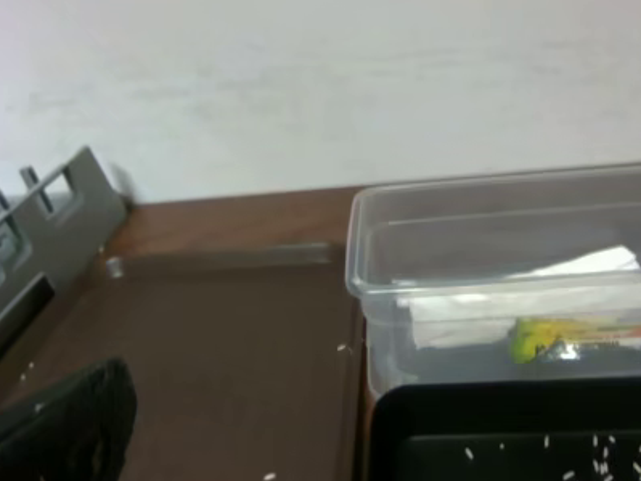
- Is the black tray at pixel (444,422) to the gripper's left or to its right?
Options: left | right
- right
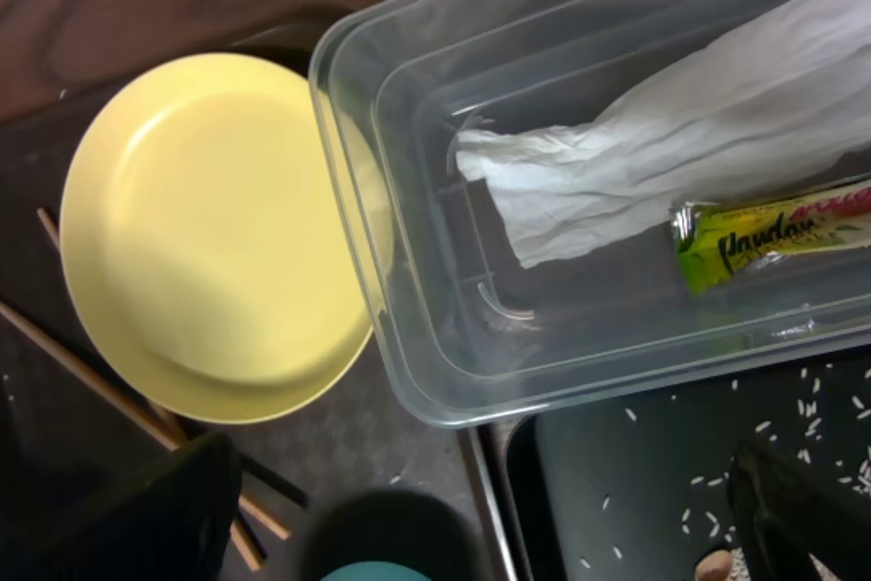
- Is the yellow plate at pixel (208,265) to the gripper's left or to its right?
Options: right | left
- left
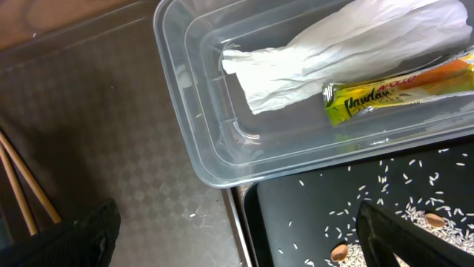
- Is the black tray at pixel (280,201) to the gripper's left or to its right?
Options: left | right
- right
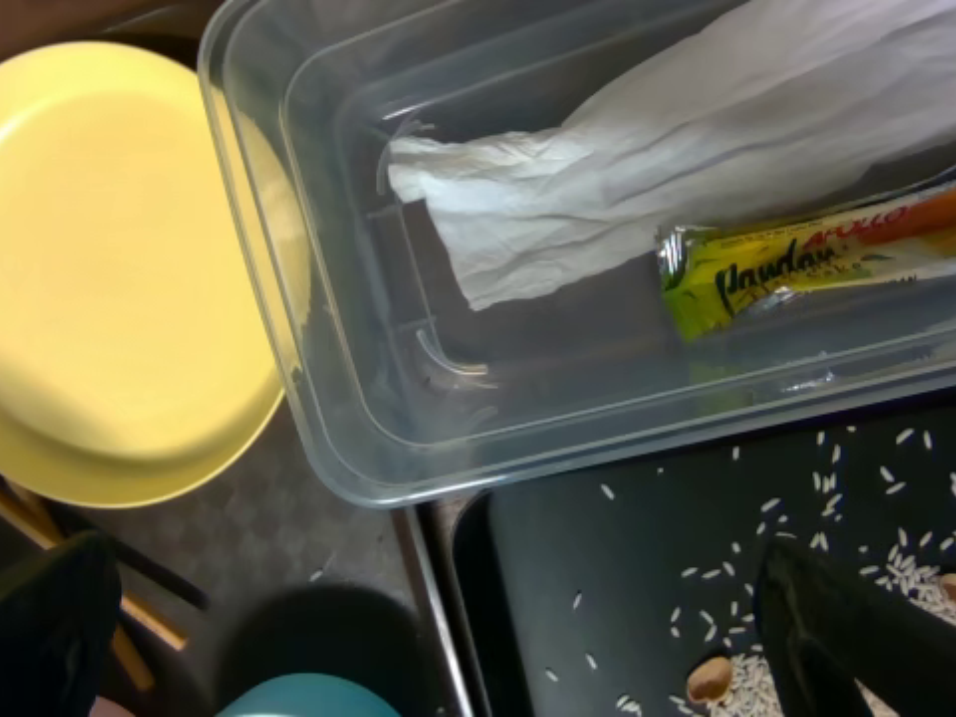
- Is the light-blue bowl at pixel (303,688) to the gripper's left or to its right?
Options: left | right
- left
